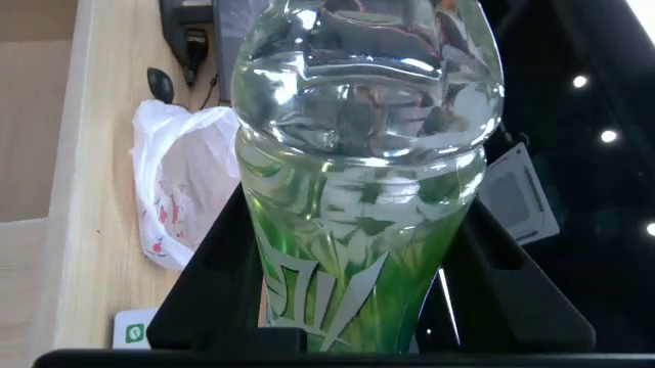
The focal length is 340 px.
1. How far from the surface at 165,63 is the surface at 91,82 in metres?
0.443 meters
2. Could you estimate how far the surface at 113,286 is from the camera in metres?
0.401 meters
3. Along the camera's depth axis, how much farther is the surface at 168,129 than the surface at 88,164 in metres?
0.161 meters
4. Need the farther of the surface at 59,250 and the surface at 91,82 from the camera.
the surface at 91,82
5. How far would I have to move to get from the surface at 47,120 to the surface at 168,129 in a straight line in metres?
0.712 meters
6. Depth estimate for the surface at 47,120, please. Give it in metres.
0.955 meters
